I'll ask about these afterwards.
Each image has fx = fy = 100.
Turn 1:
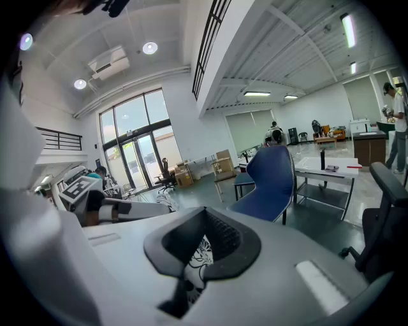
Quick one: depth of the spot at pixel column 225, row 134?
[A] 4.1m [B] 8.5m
A
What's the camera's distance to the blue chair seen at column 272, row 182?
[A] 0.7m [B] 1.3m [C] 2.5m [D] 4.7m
A
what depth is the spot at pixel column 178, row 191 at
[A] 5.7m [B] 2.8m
B
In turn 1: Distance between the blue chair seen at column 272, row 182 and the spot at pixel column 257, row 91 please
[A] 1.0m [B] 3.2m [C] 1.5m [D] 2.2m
B
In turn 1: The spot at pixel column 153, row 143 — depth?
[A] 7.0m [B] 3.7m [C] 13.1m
B
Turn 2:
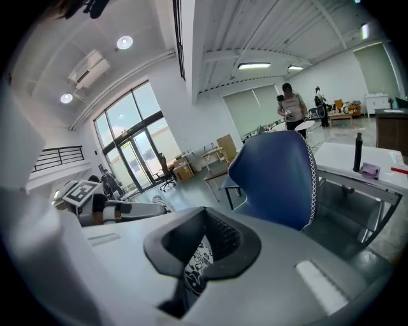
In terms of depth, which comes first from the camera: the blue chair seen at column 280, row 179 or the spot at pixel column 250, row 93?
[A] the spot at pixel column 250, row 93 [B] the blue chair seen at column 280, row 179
B
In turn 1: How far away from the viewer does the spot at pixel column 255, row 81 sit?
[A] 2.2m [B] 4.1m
A
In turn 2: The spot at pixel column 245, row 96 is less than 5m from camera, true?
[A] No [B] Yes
B
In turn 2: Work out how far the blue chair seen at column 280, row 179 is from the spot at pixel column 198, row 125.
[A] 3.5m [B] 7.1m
A
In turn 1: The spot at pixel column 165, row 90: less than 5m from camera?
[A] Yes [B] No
A
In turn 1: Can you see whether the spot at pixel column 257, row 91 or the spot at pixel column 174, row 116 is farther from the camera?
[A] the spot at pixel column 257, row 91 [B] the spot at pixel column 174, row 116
B
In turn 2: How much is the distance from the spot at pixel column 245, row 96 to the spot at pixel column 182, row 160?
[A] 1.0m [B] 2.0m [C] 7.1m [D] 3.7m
D
